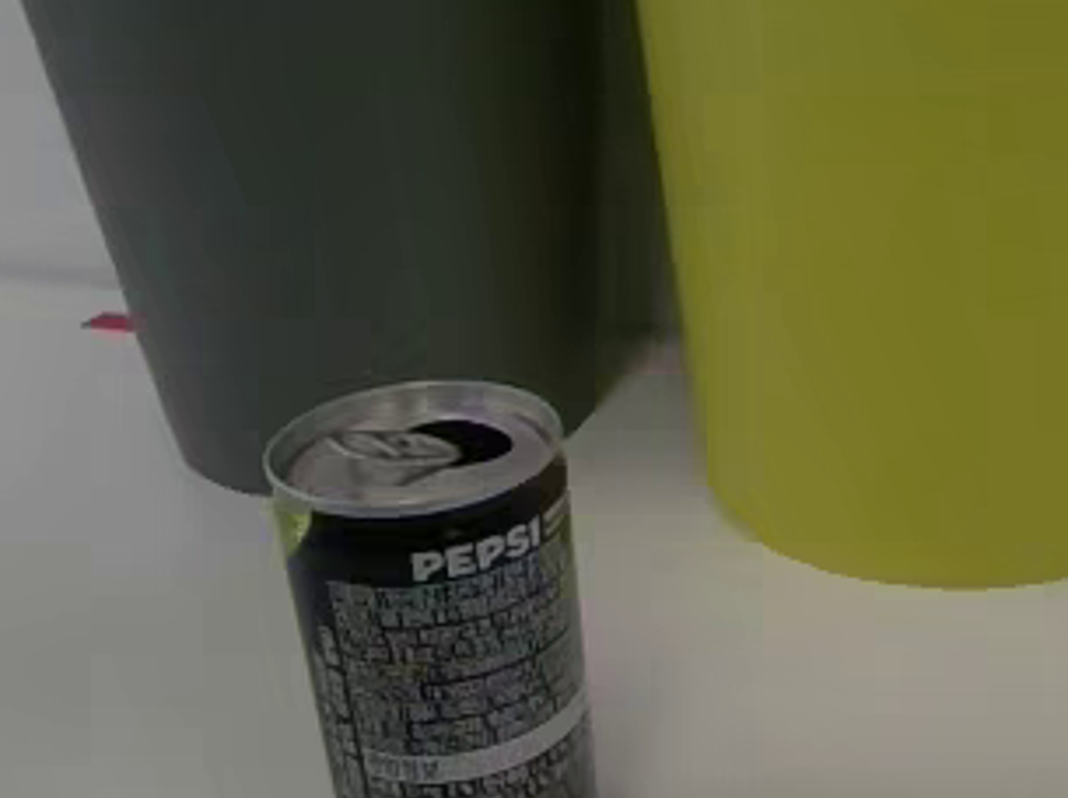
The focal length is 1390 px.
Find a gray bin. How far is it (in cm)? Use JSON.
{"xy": [323, 71], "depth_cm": 38.0}
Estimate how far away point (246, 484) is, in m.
0.462
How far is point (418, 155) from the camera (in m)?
0.402
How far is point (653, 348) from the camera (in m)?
0.565
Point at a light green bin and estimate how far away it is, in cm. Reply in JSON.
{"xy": [971, 92], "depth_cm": 31.6}
